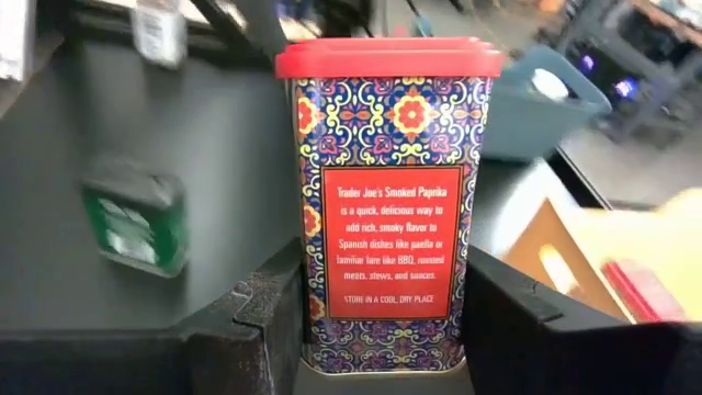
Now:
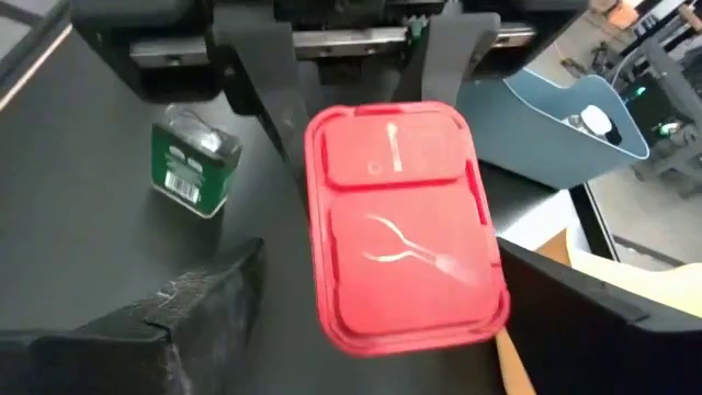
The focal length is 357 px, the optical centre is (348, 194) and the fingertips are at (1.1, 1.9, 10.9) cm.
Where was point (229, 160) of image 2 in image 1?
[171, 202]
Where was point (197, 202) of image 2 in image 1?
[155, 261]
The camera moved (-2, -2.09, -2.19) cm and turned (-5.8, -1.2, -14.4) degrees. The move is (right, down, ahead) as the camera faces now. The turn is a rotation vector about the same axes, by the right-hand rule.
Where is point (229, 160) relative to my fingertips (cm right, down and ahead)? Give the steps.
Match in image 1: (171, 202)
Lens distortion: small
Without the rotation = (171, 202) rotated by (5.8, 1.2, 14.4) degrees = (187, 123)
Parallax in x = 187 - 229 = -42 px
Pixels from centre = 187 - 348 = -161 px
Depth = (focal length × move right - pixels from centre × move ahead) / parallax = (357 × (-2) - (-161) × (-2.19)) / (-42) = (-714 - 352.59) / (-42) = -1066.59 / (-42) = 25.4 cm
Right of the camera = (x - centre x) × depth / focal length = (229 - 348) × 25.4 / 357 = -8.5 cm
Down from the camera = (y - centre y) × depth / focal length = (160 - 194) × 25.4 / 357 = -2.4 cm
From the fingertips = (right, down, depth) - fingertips = (-8.5, -2.4, 25.4) - (1.1, 1.9, 10.9) = (-9.6, -4.3, 14.5) cm
Between the fingers? no
